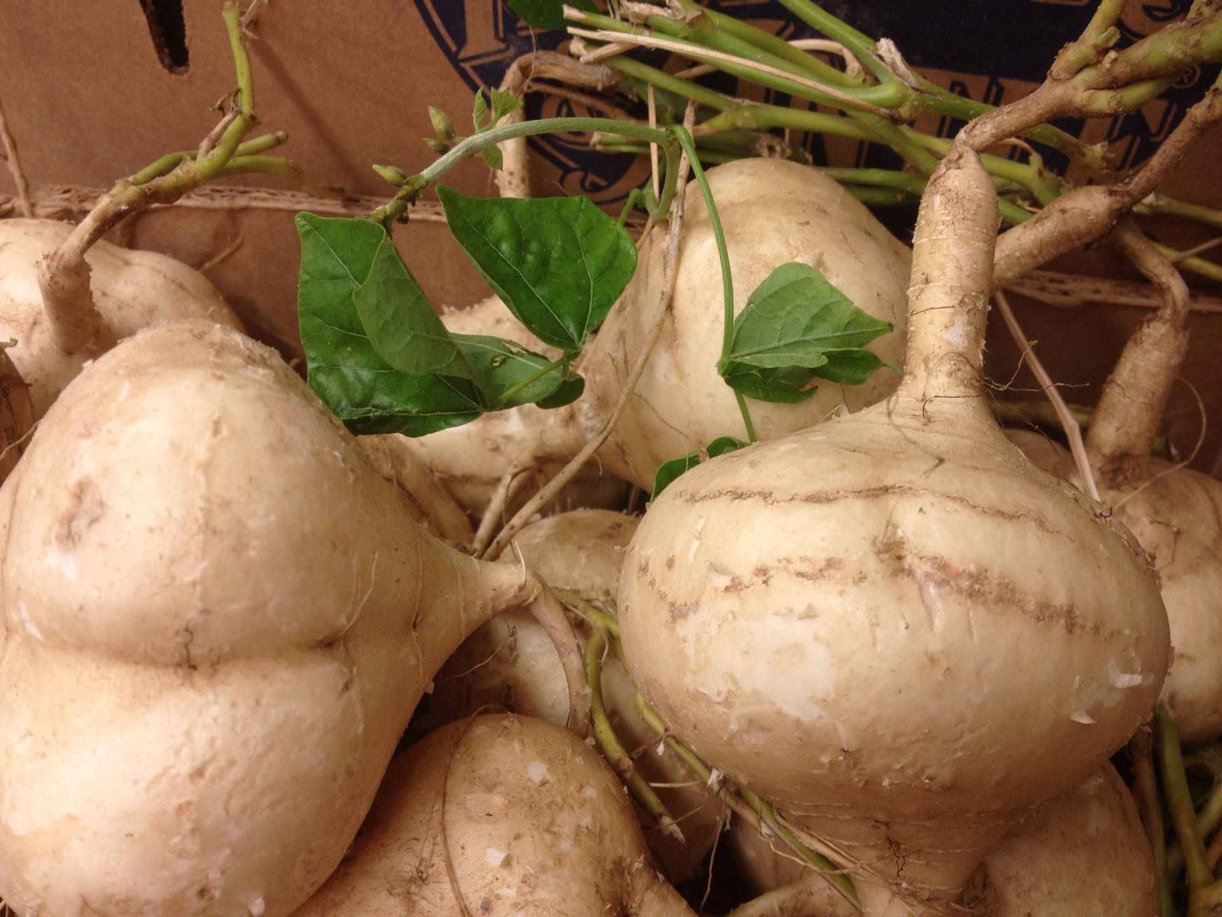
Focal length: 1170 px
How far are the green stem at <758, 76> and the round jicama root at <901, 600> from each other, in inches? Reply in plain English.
I'd say 6.2in.
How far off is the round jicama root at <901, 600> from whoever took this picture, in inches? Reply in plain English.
It's roughly 9.1in from the lens.
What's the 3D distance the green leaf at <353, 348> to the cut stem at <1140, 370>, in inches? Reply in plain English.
~9.1in
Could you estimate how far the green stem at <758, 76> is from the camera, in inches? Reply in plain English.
That's 12.4in.
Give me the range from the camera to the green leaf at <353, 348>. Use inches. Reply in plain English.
Somewhere near 11.3in.
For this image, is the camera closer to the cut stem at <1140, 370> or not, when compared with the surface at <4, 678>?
No.
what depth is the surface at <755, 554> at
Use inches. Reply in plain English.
Depth: 9.6in.
